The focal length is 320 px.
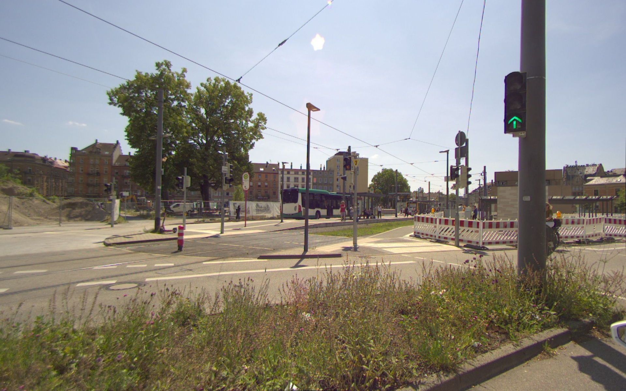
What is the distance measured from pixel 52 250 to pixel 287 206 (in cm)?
2252

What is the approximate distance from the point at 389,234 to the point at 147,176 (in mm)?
38826

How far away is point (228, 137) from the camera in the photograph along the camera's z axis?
160ft

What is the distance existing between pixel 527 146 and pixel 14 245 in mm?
14816

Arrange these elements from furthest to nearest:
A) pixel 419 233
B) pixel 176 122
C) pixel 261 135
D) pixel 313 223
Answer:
pixel 261 135 → pixel 176 122 → pixel 313 223 → pixel 419 233

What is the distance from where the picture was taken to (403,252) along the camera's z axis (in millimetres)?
10541

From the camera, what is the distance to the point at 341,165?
13.3 meters

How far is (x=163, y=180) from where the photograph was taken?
43.1 m

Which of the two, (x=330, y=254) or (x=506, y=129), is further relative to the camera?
(x=330, y=254)

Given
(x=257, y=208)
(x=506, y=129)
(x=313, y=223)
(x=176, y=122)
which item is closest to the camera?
(x=506, y=129)

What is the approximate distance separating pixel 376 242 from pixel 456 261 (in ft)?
13.5

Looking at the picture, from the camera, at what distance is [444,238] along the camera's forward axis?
14234mm

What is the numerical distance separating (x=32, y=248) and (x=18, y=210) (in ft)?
74.5

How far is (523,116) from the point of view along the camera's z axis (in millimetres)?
4348

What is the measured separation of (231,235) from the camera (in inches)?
616

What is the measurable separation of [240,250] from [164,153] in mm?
38287

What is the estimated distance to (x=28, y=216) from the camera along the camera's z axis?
27.3 meters

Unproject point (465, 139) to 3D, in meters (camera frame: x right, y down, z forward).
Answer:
(12.74, -4.72, 27.18)

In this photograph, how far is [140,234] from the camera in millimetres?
13799

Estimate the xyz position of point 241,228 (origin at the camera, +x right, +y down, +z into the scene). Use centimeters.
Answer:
(-434, 173, 1880)

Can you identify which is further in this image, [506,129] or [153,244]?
[153,244]

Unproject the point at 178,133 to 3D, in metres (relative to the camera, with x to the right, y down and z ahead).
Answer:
(-18.11, -8.23, 42.50)

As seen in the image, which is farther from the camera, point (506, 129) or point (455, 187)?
point (455, 187)
